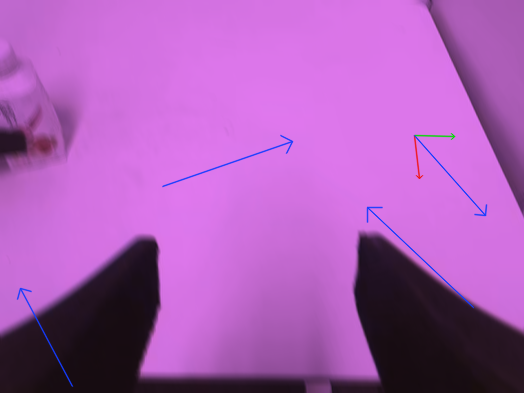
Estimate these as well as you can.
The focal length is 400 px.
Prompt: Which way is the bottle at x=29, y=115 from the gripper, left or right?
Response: left

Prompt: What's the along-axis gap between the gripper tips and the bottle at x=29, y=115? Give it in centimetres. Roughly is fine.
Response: 31

